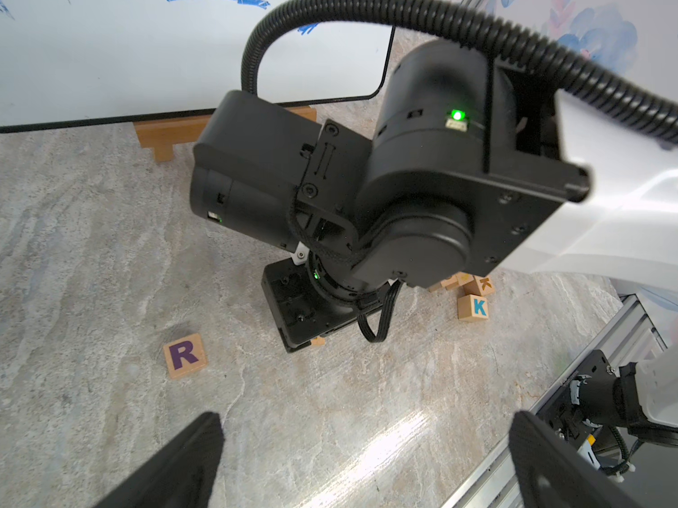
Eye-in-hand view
Query: gripper has to go right for the wooden stand seen at x=159, y=134?
A: Yes
B: No
Result: B
Query: To center the white board seen at x=75, y=50 on the gripper's axis, what sideways and vertical motion is required?
A: right 23 cm, down 11 cm
B: right 23 cm, up 11 cm
C: left 23 cm, down 11 cm
D: left 23 cm, up 11 cm
Result: D
Query: State the distance between the gripper fingertips and the block seen at x=183, y=352.
A: 11 cm
B: 24 cm
Result: B
Query: How much approach distance remains between the fingertips and the wooden stand seen at x=159, y=134?
A: 37 cm
B: 25 cm
Result: B
